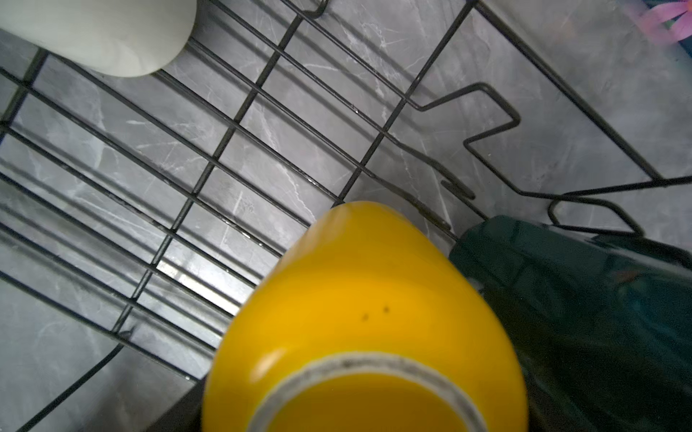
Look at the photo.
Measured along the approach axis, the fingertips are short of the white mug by 7.6cm.
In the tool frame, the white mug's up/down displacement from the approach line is 10.5cm up.
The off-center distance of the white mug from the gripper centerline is 11.5cm to the left.
